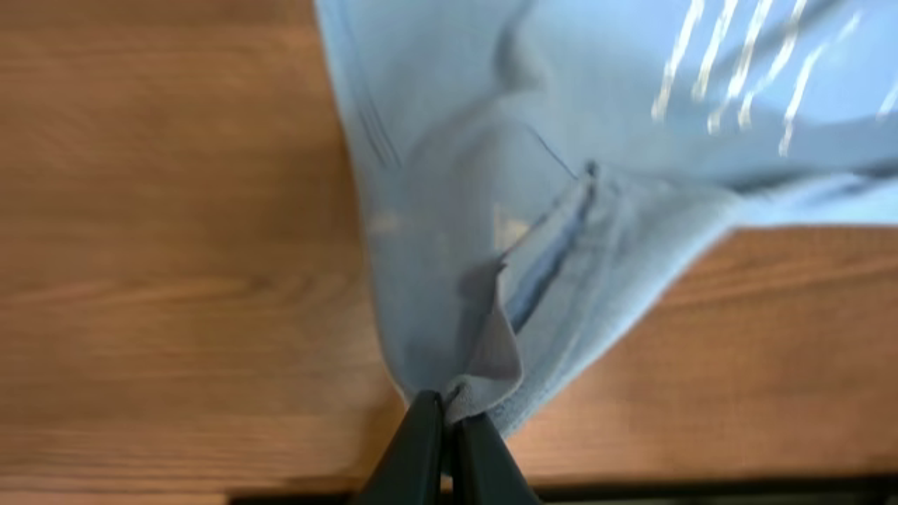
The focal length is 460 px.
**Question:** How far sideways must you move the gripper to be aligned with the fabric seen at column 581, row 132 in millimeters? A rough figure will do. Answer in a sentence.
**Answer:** Measured left/right from the fingertips, the fabric seen at column 581, row 132 sits 85 millimetres to the right.

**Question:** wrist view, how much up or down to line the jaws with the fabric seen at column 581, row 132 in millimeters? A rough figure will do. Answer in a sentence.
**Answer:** The TCP, moving up or down in the tool frame to center on the fabric seen at column 581, row 132, needs to go 13 millimetres up.

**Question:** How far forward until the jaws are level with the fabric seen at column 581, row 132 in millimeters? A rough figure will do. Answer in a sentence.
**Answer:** Depth-wise, along the approach, the fabric seen at column 581, row 132 lies in front of the fingers by 228 millimetres.

